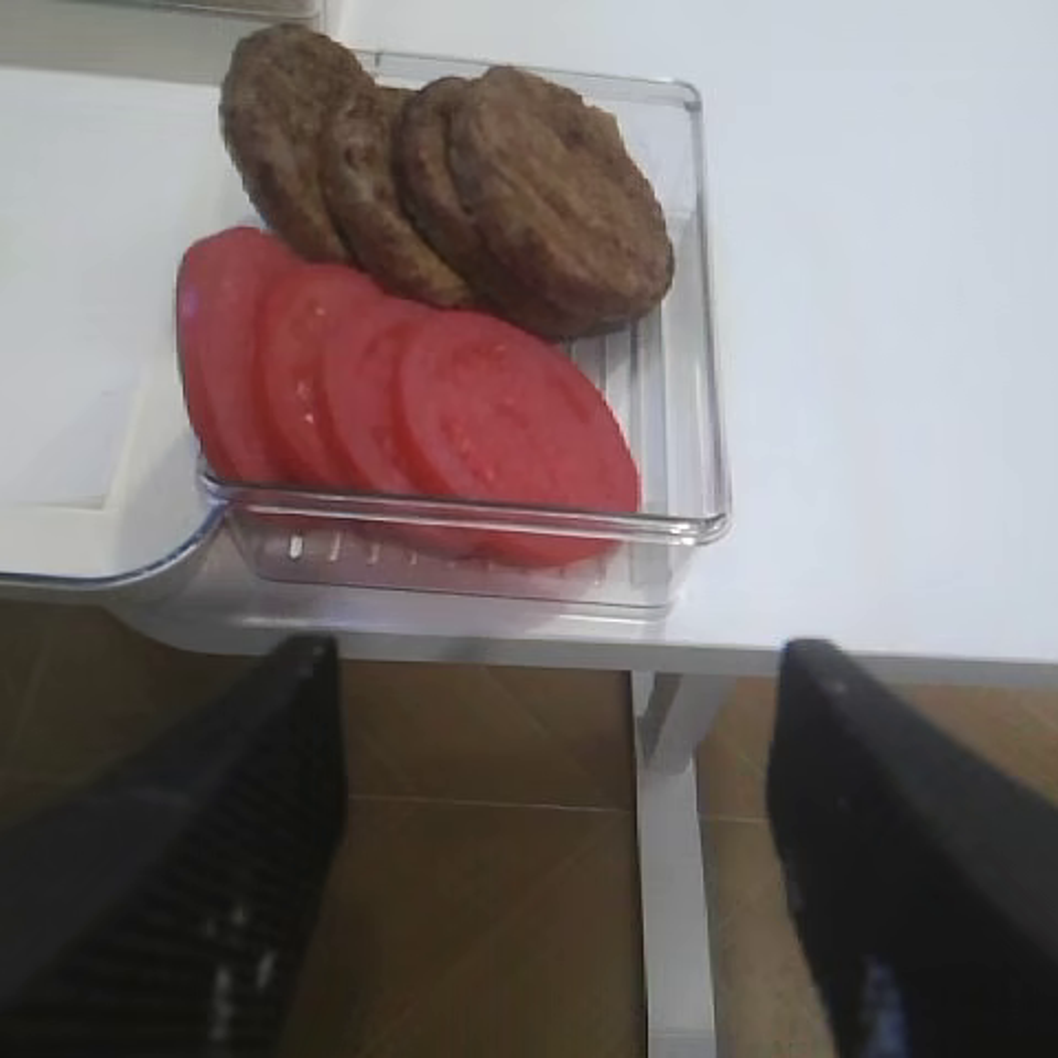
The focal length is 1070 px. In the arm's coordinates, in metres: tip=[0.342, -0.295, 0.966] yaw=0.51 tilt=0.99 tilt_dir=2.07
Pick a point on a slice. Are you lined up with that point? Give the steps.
Slice: pixel (230, 270)
Where the gripper would land if lowered straight down: (546, 986)
Error right in the picture: about -0.083 m
Error up in the picture: about 0.154 m
Picture right, in the arm's axes = (cos(yaw), sin(yaw)) = (cos(0.51), sin(0.51)) = (0.873, 0.488)
Picture up, in the arm's axes = (-sin(yaw), cos(yaw)) = (-0.488, 0.873)
Move = error right * picture right + error up * picture up = -0.083 * (0.873, 0.488) + 0.154 * (-0.488, 0.873) = (-0.148, 0.094) m
Goal = tip + move = (0.342, -0.295) + (-0.148, 0.094) = (0.194, -0.201) m
Distance to move = sqrt((-0.148)^2 + 0.094^2) = 0.175 m
Lined up (within 0.02 m)? 0.175 >= 0.02, so no
